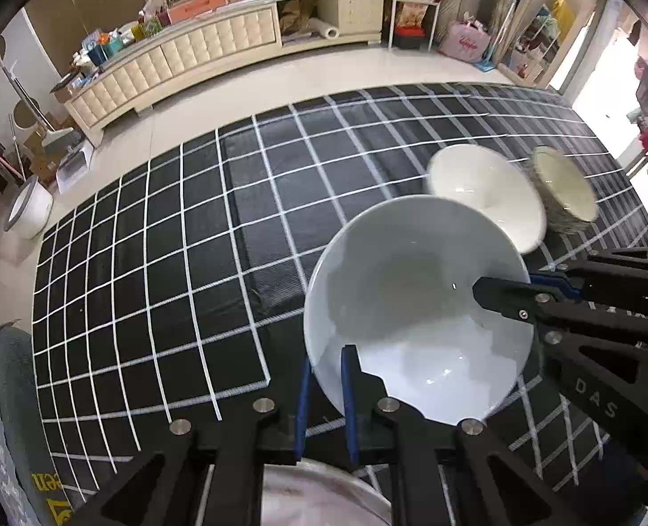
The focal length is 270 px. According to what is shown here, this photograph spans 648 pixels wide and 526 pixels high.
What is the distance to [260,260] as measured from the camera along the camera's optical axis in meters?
0.23

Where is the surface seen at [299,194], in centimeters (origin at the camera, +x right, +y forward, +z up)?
(-2.3, 25.8, 6.6)

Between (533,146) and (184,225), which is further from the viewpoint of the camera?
(533,146)

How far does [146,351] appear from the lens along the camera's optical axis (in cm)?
20.3

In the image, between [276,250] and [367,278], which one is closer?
[367,278]

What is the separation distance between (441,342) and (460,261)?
4.9 cm

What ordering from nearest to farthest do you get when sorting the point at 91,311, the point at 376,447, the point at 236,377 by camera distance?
1. the point at 376,447
2. the point at 236,377
3. the point at 91,311

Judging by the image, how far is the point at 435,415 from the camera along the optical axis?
0.12 meters

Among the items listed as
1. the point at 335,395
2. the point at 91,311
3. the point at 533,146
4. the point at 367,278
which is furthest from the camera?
the point at 533,146

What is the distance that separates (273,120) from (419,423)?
34.4 centimetres

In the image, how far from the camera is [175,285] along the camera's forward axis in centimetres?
22.7

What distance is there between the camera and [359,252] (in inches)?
5.12

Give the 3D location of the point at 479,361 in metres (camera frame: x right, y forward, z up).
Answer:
(0.092, 0.134, -0.057)

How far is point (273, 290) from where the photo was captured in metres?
0.22

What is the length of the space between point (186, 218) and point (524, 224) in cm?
32.5

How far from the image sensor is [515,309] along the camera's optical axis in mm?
104

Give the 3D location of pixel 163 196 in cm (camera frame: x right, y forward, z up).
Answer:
(-18.5, 26.9, 8.0)

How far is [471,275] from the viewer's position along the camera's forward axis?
14.0 centimetres

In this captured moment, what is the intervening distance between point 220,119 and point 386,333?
1134 millimetres

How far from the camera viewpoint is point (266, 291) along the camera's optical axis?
0.728 feet

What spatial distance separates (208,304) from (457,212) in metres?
0.20

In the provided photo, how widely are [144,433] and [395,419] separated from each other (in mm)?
241

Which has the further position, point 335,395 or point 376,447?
point 335,395
